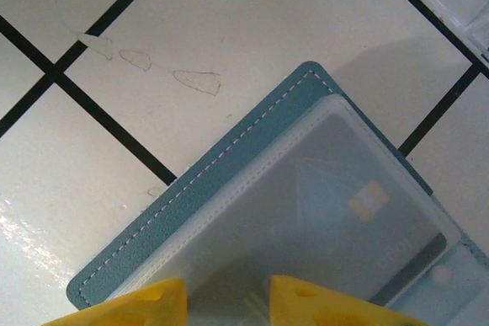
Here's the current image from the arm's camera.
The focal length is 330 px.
Quick one: lateral offset from the jaws to the gold chip? Roughly is fine.
Answer:
The horizontal offset in the image from the tool tip to the gold chip is 4 cm right.
Fingertips: closer than 6.6 cm to the card holder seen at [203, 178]?
Answer:
Yep.
What is the depth gap between the gripper fingertips and the gold chip, along the approach direction only? Roughly is fine.
Answer:
Measured along the approach axis, the fingertips are short of the gold chip by 2 cm.
